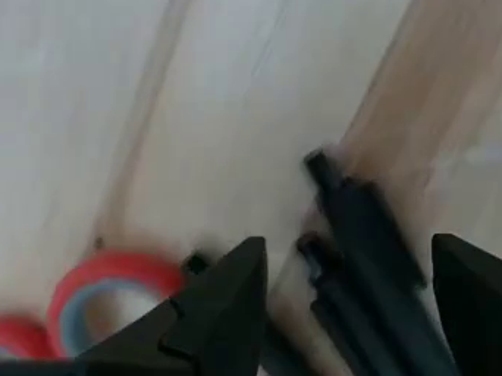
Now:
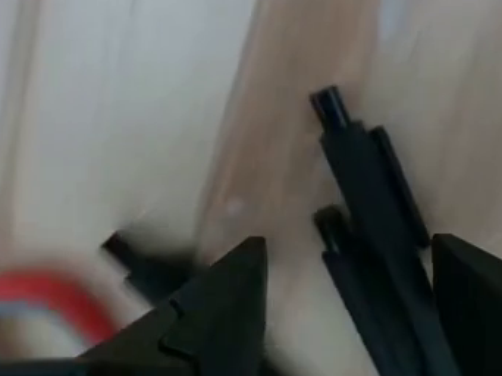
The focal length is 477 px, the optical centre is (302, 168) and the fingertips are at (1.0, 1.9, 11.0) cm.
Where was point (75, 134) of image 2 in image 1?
[200, 131]
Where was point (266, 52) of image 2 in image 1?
[399, 72]
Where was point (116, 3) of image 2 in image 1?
[264, 11]
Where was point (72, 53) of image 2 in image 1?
[212, 54]
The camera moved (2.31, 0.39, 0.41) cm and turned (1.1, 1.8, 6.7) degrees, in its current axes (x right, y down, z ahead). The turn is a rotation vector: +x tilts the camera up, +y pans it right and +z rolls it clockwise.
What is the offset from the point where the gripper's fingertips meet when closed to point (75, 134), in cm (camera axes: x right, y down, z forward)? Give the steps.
Same point in image 1: (200, 131)
Lens distortion: small
With the camera's turn undone = (200, 131) rotated by (-1.1, -1.8, -6.7) degrees = (181, 153)
Disparity in x = 181 - 75 = 106 px
Pixels from centre = 181 - 302 = -121 px
Depth = (focal length · move right - pixels from centre · move ahead) / disparity = (477 · 2.31 - (-121) · 0.41) / 106 = (1101.87 - (-49.61)) / 106 = 1151.48 / 106 = 10.9 cm
Right of the camera = (x - centre x) · depth / focal length = (75 - 302) · 10.9 / 477 = -5.2 cm
Down from the camera = (y - centre y) · depth / focal length = (134 - 168) · 10.9 / 477 = -0.8 cm
From the fingertips = (right, down, depth) - fingertips = (-5.2, -0.8, 10.9) - (1.0, 1.9, 11.0) = (-6.2, -2.7, -0.1) cm
Between the fingers? no
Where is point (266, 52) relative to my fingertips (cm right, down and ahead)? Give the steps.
Same point in image 1: (399, 72)
Lens distortion: small
With the camera's turn undone = (399, 72) rotated by (-1.1, -1.8, -6.7) degrees = (372, 72)
Disparity in x = 372 - 266 = 106 px
Pixels from centre = 372 - 302 = 70 px
Depth = (focal length · move right - pixels from centre · move ahead) / disparity = (477 · 2.31 - 70 · 0.41) / 106 = (1101.87 - 28.7) / 106 = 1073.17 / 106 = 10.1 cm
Right of the camera = (x - centre x) · depth / focal length = (266 - 302) · 10.1 / 477 = -0.8 cm
Down from the camera = (y - centre y) · depth / focal length = (52 - 168) · 10.1 / 477 = -2.5 cm
From the fingertips = (right, down, depth) - fingertips = (-0.8, -2.5, 10.1) - (1.0, 1.9, 11.0) = (-1.8, -4.4, -0.9) cm
Between the fingers? no
